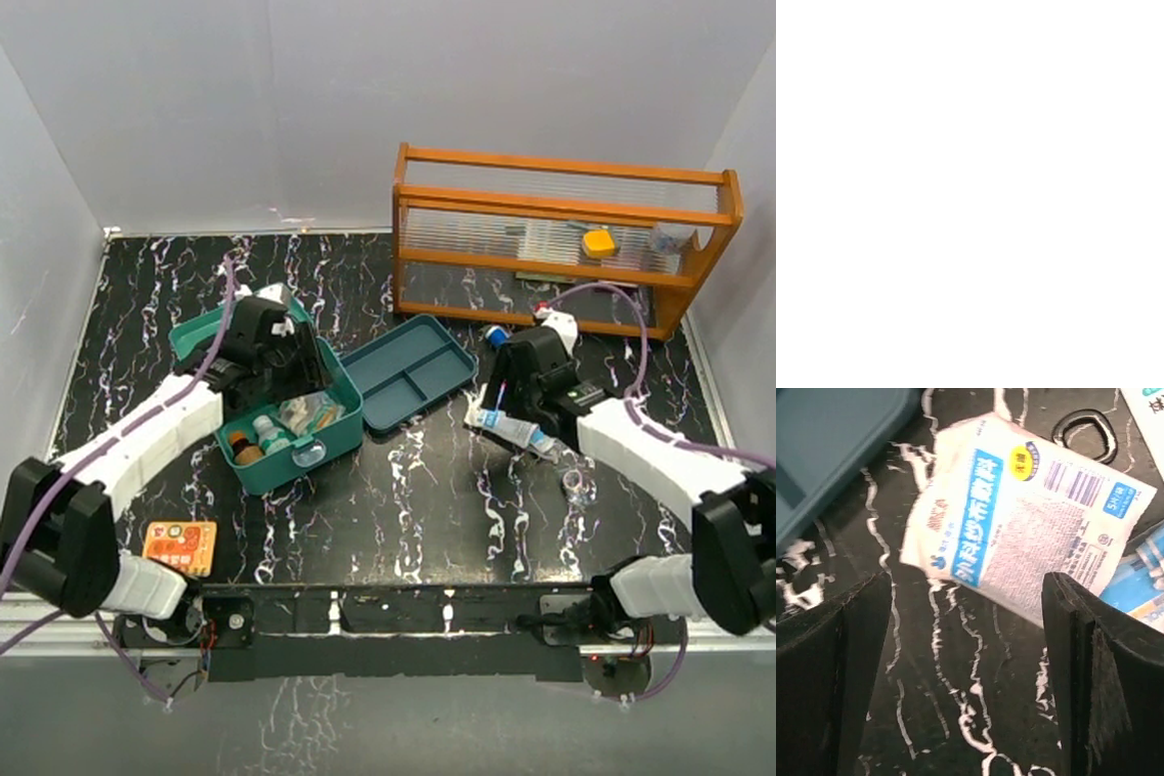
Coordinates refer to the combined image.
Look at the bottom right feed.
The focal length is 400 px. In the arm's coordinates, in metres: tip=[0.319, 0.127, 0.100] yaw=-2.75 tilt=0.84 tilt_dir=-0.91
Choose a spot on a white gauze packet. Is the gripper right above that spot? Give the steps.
White gauze packet: pixel (1028, 525)
Where the gripper would land: (1002, 557)
Offset right in the image ~ 0.014 m
Offset up in the image ~ 0.017 m
Image right, in the arm's axes = (cos(yaw), sin(yaw)) = (cos(-2.75), sin(-2.75)) = (-0.924, -0.382)
Image up, in the arm's axes = (-sin(yaw), cos(yaw)) = (0.382, -0.924)
Move = offset right * image right + offset up * image up = 0.014 * (-0.924, -0.382) + 0.017 * (0.382, -0.924) = (-0.006, -0.021) m
Target = tip + move = (0.319, 0.127) + (-0.006, -0.021) = (0.313, 0.106) m
Length of the move = sqrt((-0.006)**2 + (-0.021)**2) = 0.022 m
Lined up (within 0.02 m)? 0.022 >= 0.02, so no
